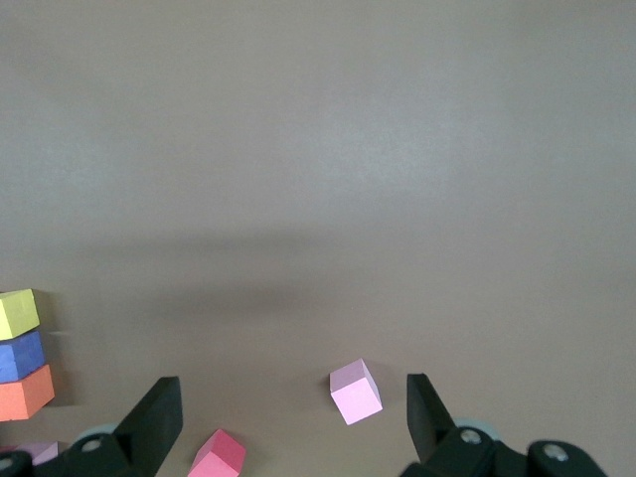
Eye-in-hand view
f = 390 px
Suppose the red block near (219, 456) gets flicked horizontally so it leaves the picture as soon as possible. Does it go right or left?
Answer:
left
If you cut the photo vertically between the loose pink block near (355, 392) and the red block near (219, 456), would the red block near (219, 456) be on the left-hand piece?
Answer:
yes
